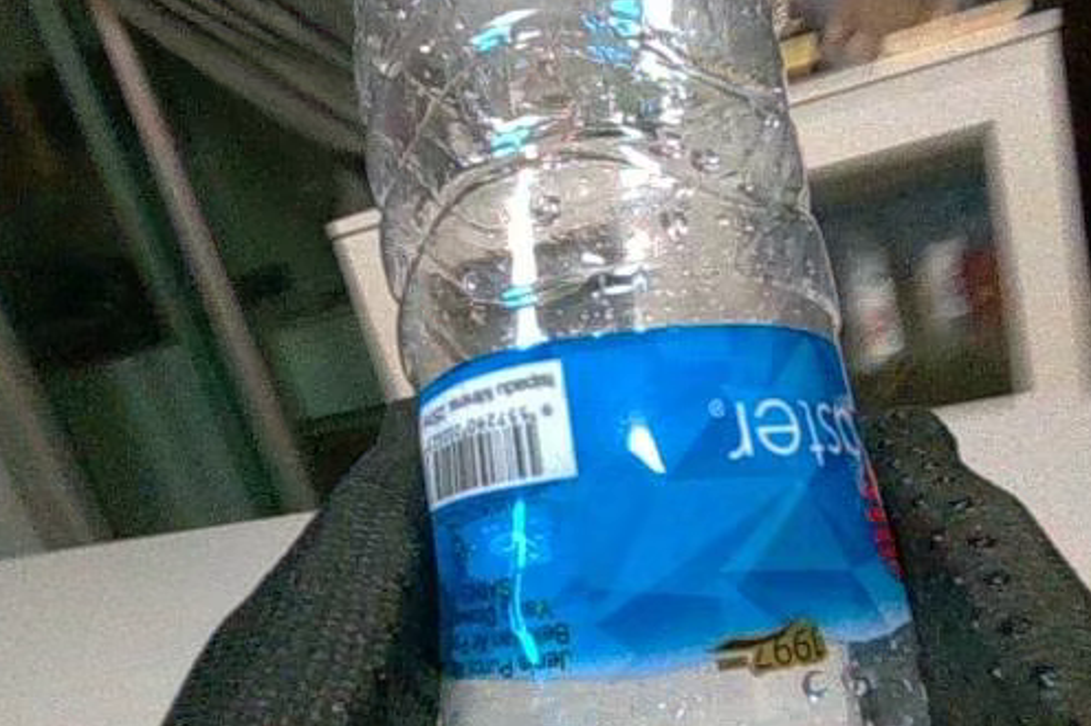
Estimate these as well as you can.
| longest side of the blue label | 38 millimeters. |
| the blue label width estimate | 26 millimeters. |
| measured depth of the bottle at (687, 720) | 68 millimeters. |
